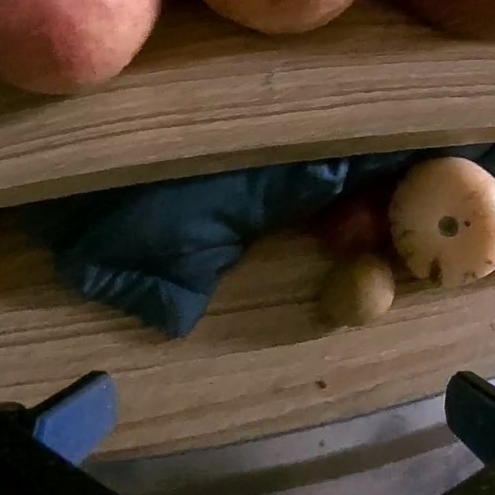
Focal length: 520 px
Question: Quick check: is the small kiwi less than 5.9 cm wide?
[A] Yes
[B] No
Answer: [A]

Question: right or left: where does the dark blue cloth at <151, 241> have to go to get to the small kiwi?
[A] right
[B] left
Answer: [A]

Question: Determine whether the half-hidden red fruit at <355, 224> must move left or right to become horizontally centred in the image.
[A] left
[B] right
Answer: [A]

